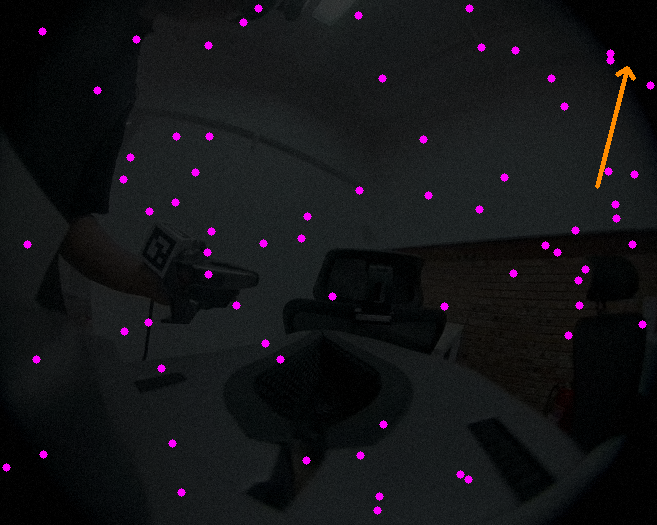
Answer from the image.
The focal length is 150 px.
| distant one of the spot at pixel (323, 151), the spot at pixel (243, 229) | spot at pixel (323, 151) |
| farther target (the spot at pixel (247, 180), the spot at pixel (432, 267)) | spot at pixel (432, 267) |
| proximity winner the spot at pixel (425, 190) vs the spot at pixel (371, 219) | spot at pixel (425, 190) |
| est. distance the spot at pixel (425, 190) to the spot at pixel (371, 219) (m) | 0.67 |
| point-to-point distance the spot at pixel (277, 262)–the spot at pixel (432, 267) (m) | 1.42 |
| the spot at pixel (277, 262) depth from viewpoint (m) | 1.21 |
